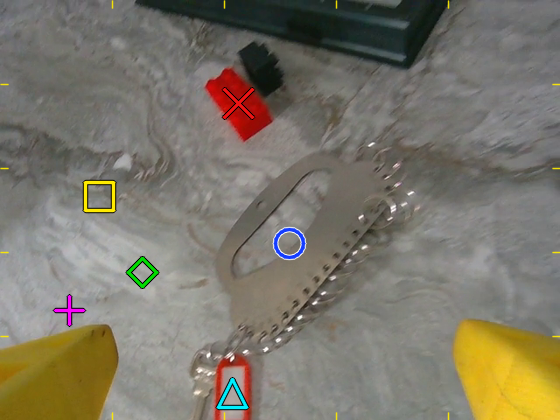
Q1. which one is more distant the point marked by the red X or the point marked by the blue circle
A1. point marked by the red X

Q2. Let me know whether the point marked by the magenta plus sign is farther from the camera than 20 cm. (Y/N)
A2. Y

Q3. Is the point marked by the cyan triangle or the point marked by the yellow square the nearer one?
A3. point marked by the cyan triangle

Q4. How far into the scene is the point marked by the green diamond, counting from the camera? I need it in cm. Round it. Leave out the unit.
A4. 27

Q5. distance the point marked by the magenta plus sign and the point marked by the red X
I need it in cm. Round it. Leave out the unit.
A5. 22

